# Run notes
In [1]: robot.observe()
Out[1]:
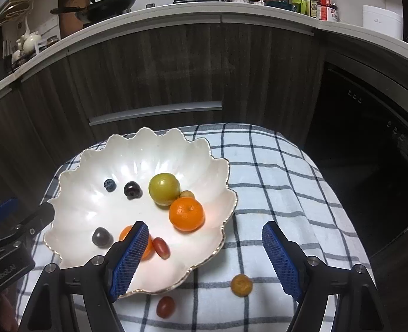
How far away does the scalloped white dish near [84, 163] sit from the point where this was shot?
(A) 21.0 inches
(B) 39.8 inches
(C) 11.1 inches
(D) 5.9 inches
(C) 11.1 inches
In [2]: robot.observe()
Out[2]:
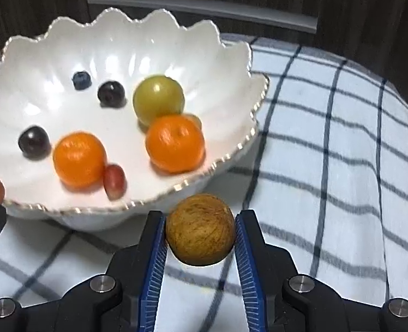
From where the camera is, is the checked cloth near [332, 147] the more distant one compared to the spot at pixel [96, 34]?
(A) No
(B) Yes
(A) No
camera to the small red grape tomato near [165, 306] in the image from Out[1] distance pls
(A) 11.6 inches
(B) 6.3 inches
(B) 6.3 inches
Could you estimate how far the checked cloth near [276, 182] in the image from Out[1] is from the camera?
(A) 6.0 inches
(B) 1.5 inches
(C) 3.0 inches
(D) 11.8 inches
(D) 11.8 inches
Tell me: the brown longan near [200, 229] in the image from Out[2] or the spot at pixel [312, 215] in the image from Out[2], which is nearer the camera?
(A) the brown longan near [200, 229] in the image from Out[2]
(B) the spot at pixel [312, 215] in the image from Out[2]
(A) the brown longan near [200, 229] in the image from Out[2]
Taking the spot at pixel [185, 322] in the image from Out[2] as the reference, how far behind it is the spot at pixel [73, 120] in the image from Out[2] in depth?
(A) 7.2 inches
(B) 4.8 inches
(B) 4.8 inches
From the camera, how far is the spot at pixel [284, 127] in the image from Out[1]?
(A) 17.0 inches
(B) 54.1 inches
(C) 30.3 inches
(C) 30.3 inches
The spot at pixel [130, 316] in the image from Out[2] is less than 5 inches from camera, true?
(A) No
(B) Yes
(B) Yes
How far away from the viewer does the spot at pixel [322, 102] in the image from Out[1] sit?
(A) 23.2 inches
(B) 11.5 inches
(A) 23.2 inches
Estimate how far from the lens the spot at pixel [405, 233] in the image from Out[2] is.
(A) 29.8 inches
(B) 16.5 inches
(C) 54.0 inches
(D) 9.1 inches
(D) 9.1 inches
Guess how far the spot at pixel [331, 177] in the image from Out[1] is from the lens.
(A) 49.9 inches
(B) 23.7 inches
(B) 23.7 inches
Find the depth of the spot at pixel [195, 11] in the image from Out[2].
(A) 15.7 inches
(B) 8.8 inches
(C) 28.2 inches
(C) 28.2 inches
